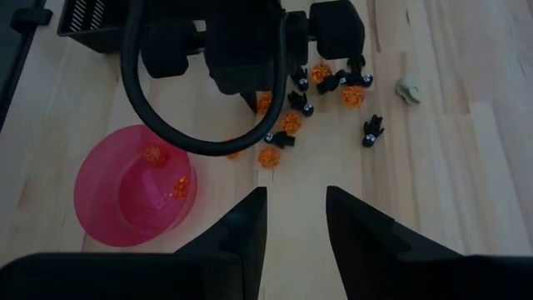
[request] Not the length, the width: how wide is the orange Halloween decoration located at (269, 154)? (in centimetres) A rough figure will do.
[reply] 2
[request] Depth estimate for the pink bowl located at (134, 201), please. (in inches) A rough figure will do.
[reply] 12
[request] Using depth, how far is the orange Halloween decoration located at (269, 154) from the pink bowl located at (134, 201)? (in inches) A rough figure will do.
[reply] 6
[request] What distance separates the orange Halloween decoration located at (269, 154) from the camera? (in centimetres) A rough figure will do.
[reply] 30
